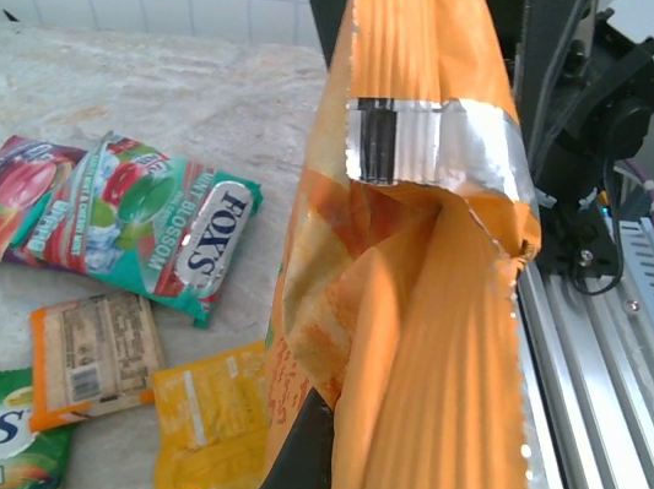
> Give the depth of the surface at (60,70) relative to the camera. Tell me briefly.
It's about 53.8 centimetres away.
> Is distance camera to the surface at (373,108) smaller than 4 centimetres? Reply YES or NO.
NO
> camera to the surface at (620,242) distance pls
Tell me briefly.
Close to 40.3 centimetres.
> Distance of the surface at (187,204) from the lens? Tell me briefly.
Depth: 36.4 centimetres.
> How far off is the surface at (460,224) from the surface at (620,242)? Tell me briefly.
Around 40.7 centimetres.
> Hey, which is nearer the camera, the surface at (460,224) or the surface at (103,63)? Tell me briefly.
Looks like the surface at (460,224).
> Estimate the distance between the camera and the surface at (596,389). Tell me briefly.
I'd say 32.9 centimetres.
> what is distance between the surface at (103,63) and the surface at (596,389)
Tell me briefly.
Best guess: 58.7 centimetres.
